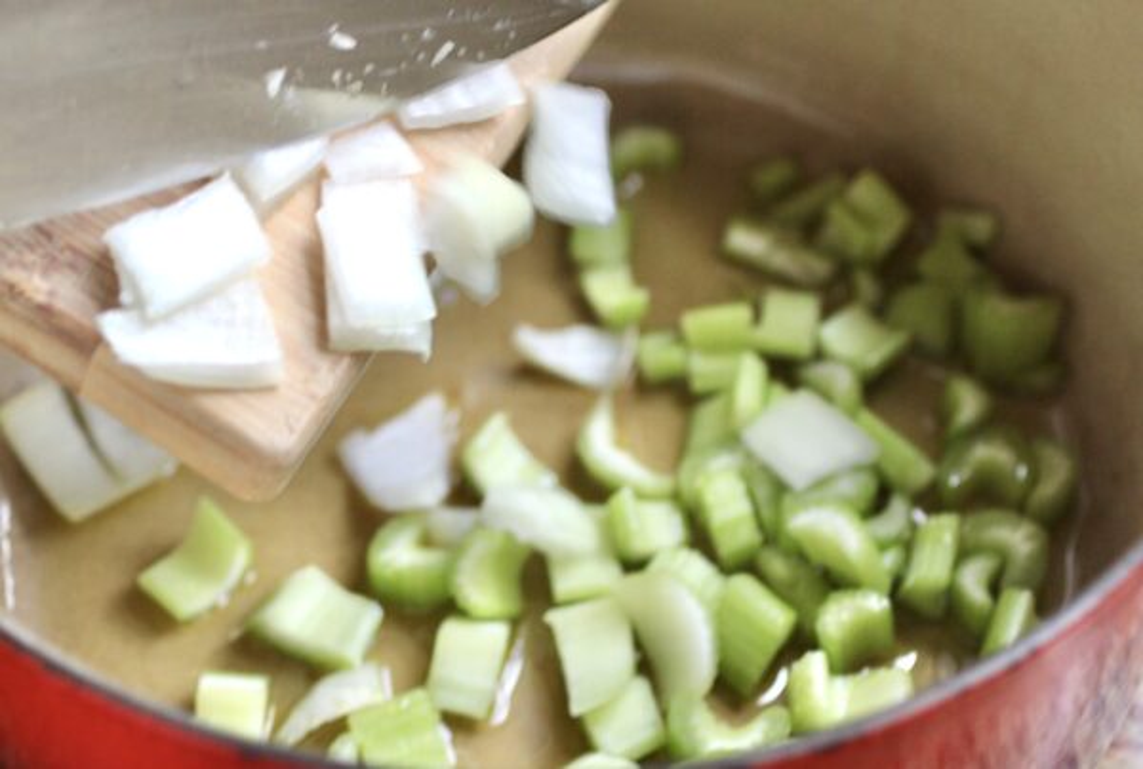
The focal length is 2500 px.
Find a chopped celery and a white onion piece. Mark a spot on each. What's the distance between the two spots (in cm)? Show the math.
Chopped celery: pixel (317, 621), depth ~ 39.0 cm
White onion piece: pixel (202, 341), depth ~ 36.1 cm
Gap in the image plane ~ 4.5 cm
Depth gap = 39.0 - 36.1 = 2.9 cm
Distance = sqrt(gap in the image plane**2 + depth gap**2) = sqrt(4.5**2 + 2.9**2) = 5.4 cm
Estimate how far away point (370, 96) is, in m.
0.374
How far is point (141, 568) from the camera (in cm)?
40.5
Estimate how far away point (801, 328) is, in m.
0.436
